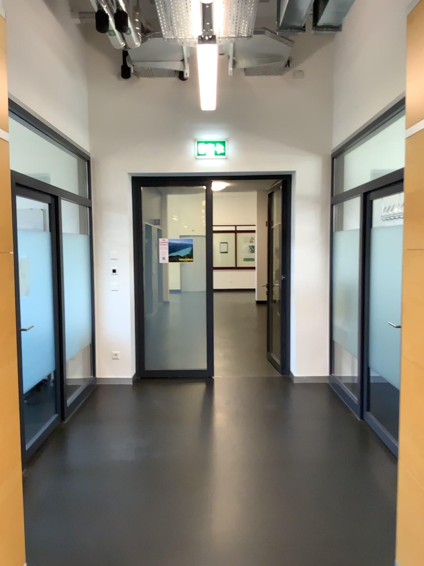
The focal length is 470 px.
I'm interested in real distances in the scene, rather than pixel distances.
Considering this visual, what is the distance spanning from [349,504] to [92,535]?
1531 mm

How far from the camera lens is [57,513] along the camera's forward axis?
9.30 ft

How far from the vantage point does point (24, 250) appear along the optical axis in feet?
12.3

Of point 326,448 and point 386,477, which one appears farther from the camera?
point 326,448

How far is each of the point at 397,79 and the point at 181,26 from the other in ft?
5.66

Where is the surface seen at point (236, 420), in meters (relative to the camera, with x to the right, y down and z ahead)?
(0.23, 1.30, 4.24)

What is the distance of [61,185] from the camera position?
4246 millimetres

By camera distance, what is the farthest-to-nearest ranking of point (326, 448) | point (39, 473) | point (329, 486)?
point (326, 448), point (39, 473), point (329, 486)

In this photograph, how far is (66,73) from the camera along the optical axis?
14.8 feet

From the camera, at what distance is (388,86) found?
11.6 ft

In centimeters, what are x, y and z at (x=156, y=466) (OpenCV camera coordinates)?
(-40, 138, 340)

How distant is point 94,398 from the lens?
4.95 metres

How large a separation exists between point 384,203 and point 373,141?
1.78 ft

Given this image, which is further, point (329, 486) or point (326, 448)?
point (326, 448)

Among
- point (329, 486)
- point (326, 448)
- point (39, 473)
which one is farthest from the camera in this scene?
point (326, 448)

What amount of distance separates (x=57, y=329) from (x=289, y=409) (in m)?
2.29

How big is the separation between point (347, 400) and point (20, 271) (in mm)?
3251

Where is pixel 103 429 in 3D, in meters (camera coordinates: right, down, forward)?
(-0.94, 1.34, 4.11)

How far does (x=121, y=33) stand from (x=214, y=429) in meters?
3.43

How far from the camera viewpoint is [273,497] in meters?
2.97

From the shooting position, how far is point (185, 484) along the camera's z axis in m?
3.15

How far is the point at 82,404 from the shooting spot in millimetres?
4730
